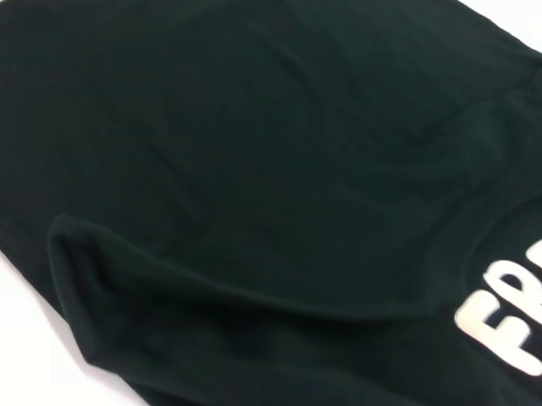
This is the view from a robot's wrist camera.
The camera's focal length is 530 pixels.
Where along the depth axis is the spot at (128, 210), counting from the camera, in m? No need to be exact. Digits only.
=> 0.29
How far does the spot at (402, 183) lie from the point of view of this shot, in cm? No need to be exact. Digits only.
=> 34
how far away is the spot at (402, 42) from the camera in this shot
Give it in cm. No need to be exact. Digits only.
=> 47
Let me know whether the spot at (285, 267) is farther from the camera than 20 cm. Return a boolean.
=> true
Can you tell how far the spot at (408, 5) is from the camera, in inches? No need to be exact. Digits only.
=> 21
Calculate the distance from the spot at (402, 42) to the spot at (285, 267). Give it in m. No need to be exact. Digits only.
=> 0.28
